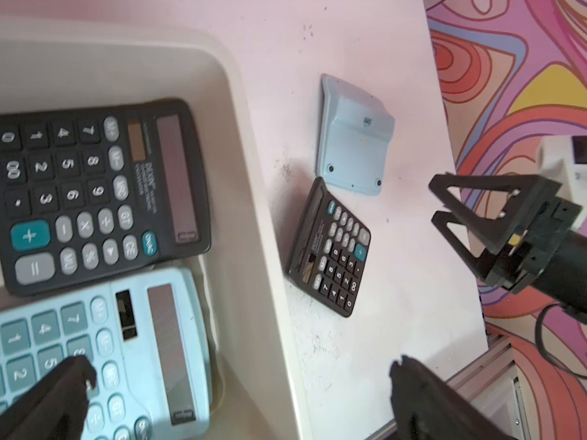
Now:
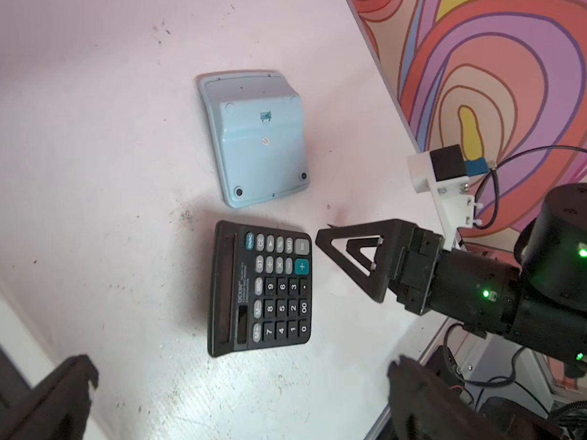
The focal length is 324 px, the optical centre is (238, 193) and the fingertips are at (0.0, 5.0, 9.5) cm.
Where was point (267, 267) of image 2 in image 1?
[337, 236]
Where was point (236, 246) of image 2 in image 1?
[322, 204]
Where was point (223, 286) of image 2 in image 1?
[305, 229]
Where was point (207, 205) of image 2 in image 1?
[303, 168]
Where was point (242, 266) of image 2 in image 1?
[321, 223]
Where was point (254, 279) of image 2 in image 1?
[326, 238]
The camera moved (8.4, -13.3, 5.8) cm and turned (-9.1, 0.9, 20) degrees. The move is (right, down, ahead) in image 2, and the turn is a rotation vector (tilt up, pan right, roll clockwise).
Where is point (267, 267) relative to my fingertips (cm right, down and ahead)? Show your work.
In image 1: (337, 236)
Lens distortion: small
Corrected for the turn = (337, 236) rotated by (9.1, -0.9, -20) degrees = (331, 150)
Disparity in y = 150 - 267 = -117 px
Pixels from centre = 150 - 193 = -43 px
Depth = (focal length * move down - pixels from centre * move ahead) / disparity = (324 * (-13.3) - (-43) * 5.8) / (-117) = (-4309.2 - (-249.4)) / (-117) = -4059.8 / (-117) = 34.7 cm
Right of the camera ~ 3.2 cm
Down from the camera ~ 7.4 cm
From the fingertips = (right, down, depth) - fingertips = (3.2, 7.4, 34.7) - (0.0, 5.0, 9.5) = (3.2, 2.4, 25.2) cm
If I closed now, would that point be between the fingertips? no
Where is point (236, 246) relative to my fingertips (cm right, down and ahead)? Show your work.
In image 1: (322, 204)
Lens distortion: small
Corrected for the turn = (322, 204) rotated by (9.1, -0.9, -20) degrees = (308, 124)
Disparity in y = 124 - 246 = -122 px
Pixels from centre = 124 - 193 = -69 px
Depth = (focal length * move down - pixels from centre * move ahead) / disparity = (324 * (-13.3) - (-69) * 5.8) / (-122) = (-4309.2 - (-400.2)) / (-122) = -3909 / (-122) = 32.0 cm
Right of the camera ~ -0.2 cm
Down from the camera ~ 4.9 cm
From the fingertips = (right, down, depth) - fingertips = (-0.2, 4.9, 32.0) - (0.0, 5.0, 9.5) = (-0.2, -0.1, 22.5) cm
If I closed now, would that point be between the fingertips? no
